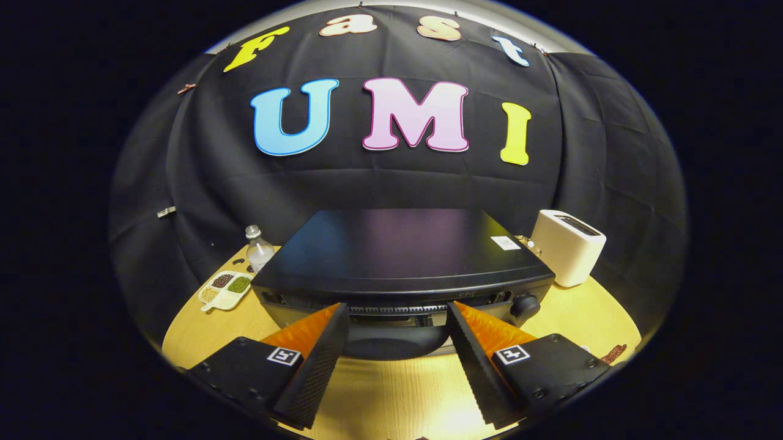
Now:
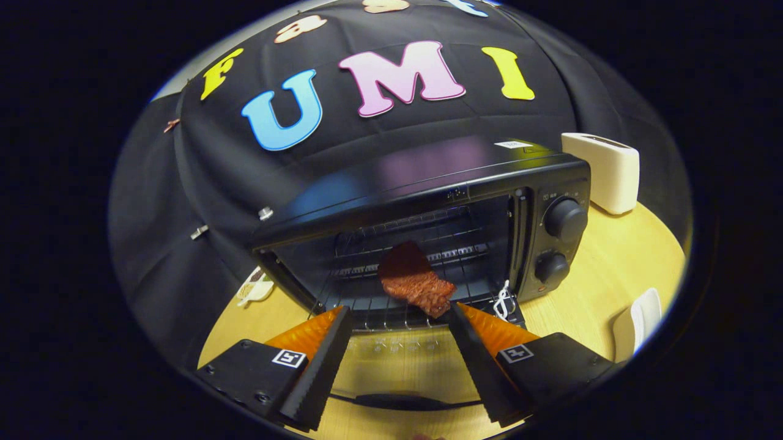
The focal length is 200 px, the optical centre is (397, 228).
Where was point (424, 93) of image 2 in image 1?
[430, 140]
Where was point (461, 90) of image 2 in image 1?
[464, 146]
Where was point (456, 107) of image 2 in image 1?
[453, 161]
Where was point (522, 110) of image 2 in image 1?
[511, 174]
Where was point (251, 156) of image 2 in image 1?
[242, 151]
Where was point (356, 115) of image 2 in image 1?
[359, 144]
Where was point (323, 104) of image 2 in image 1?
[332, 122]
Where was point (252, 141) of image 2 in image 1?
[249, 135]
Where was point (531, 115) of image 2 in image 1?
[517, 181]
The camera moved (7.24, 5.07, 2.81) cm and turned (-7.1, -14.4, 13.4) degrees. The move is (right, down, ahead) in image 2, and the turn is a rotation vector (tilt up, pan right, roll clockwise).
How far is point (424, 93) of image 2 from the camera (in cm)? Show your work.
In image 1: (430, 140)
Lens distortion: too large to triangulate
Depth ≈ 47.2 cm
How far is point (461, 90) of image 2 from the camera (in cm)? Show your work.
In image 1: (464, 146)
Lens distortion: too large to triangulate
Depth ≈ 45.8 cm
